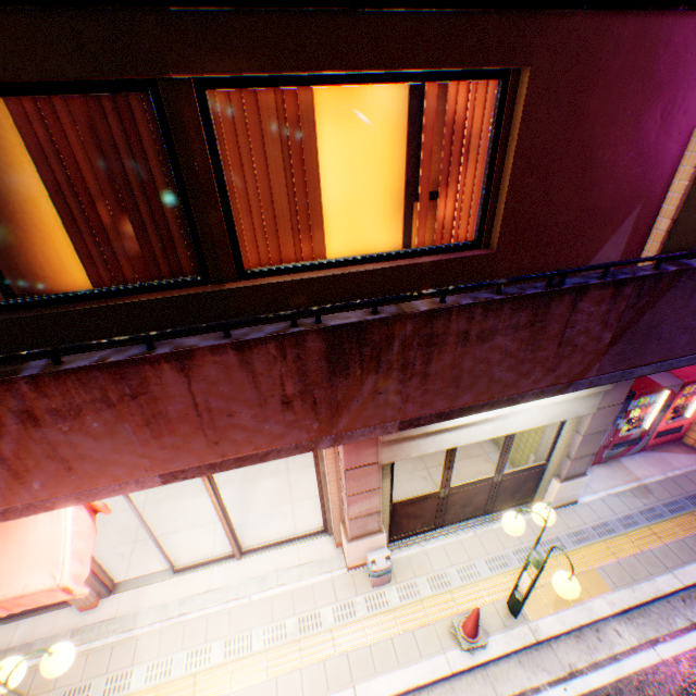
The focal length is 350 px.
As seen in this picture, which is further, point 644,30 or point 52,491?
point 644,30

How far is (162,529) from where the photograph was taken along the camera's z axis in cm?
685

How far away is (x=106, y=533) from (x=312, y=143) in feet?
26.1

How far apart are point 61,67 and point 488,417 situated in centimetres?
529

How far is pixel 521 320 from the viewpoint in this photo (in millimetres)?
2783

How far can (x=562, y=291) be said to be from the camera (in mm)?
2732

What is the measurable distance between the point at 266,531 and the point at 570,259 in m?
6.77

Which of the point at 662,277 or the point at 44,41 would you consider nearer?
the point at 44,41

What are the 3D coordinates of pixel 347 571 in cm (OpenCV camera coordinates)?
(-1, 389, 606)

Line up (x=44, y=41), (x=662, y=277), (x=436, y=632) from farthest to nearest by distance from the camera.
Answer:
(x=436, y=632) > (x=662, y=277) > (x=44, y=41)

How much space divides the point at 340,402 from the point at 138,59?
2.83m

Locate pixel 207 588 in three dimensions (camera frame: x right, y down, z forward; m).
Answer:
(-2.40, 4.10, 5.93)

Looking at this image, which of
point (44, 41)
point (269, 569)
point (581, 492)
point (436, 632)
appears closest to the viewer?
point (44, 41)

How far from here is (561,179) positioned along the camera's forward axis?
3680mm

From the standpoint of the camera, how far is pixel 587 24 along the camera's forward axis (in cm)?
298

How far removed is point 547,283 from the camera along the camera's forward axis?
8.93 feet

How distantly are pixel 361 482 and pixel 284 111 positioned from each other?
14.6 feet

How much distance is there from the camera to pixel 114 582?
19.9 feet

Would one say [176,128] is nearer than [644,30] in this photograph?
Yes

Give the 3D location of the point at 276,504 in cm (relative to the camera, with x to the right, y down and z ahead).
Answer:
(-147, 322, 719)

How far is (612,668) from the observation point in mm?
5027

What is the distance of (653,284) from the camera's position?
2.94 meters

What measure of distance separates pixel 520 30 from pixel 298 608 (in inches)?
303
